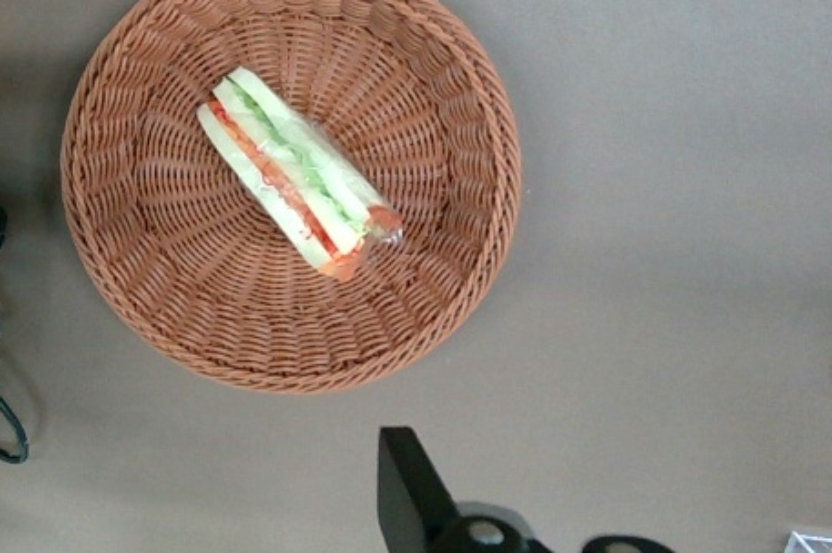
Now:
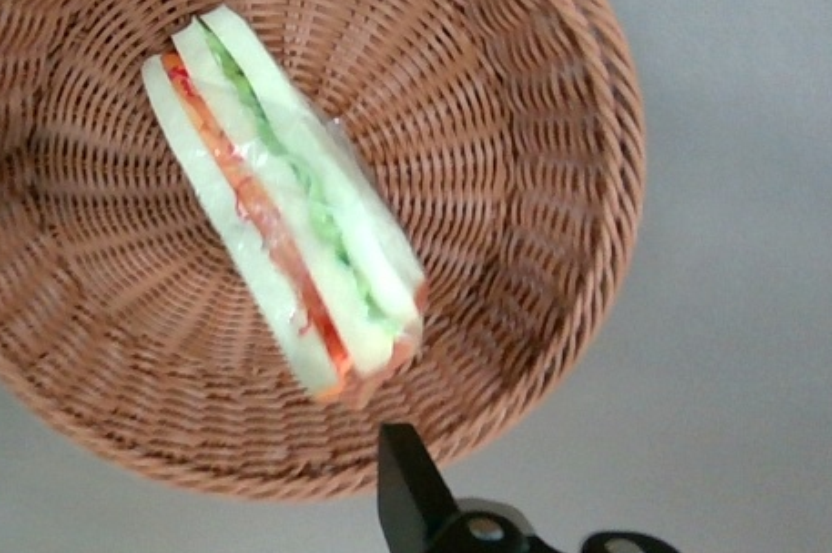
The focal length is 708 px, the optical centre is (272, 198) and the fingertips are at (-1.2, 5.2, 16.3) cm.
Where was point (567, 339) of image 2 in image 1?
[494, 240]
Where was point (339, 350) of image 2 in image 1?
[331, 245]
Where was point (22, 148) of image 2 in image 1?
[129, 176]
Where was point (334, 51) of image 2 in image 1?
[313, 83]
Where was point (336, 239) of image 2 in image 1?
[320, 184]
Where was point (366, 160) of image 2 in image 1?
[346, 148]
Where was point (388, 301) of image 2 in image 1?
[353, 212]
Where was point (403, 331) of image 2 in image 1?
[364, 228]
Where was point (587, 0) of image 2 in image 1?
[451, 26]
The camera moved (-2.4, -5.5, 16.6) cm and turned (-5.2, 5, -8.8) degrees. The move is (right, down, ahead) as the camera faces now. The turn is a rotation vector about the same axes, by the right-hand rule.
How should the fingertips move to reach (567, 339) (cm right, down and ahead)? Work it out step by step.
Match in image 1: (494, 240)
Lens distortion: small
With the camera's turn undone = (494, 240) rotated by (5.2, -5, 8.8) degrees = (424, 204)
Shift in x = 424 - 567 = -143 px
Pixels from centre = 424 - 272 = 152 px
Depth = (focal length · move right - pixels from centre · move ahead) / shift = (708 · (-2.4) - 152 · 16.6) / (-143) = (-1699.2 - 2523.2) / (-143) = -4222.4 / (-143) = 29.5 cm
Right of the camera = (x - centre x) · depth / focal length = (567 - 272) · 29.5 / 708 = 12.3 cm
Down from the camera = (y - centre y) · depth / focal length = (339 - 198) · 29.5 / 708 = 5.9 cm
From the fingertips = (right, down, depth) - fingertips = (12.3, 5.9, 29.5) - (-1.2, 5.2, 16.3) = (13.5, 0.7, 13.2) cm
If I closed now, would that point be between the fingertips? no
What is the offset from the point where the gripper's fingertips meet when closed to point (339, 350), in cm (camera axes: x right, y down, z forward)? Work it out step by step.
Match in image 1: (331, 245)
Lens distortion: small
With the camera's turn undone = (331, 245) rotated by (5.2, -5, 8.8) degrees = (266, 185)
Shift in y = 185 - 350 = -165 px
Pixels from centre = 185 - 198 = -13 px
Depth = (focal length · move down - pixels from centre · move ahead) / shift = (708 · (-5.5) - (-13) · 16.6) / (-165) = (-3894 - (-215.8)) / (-165) = -3678.2 / (-165) = 22.3 cm
Right of the camera = (x - centre x) · depth / focal length = (339 - 272) · 22.3 / 708 = 2.1 cm
Down from the camera = (y - centre y) · depth / focal length = (350 - 198) · 22.3 / 708 = 4.8 cm
From the fingertips = (right, down, depth) - fingertips = (2.1, 4.8, 22.3) - (-1.2, 5.2, 16.3) = (3.3, -0.4, 6.0) cm
If I closed now, would that point be between the fingertips? no
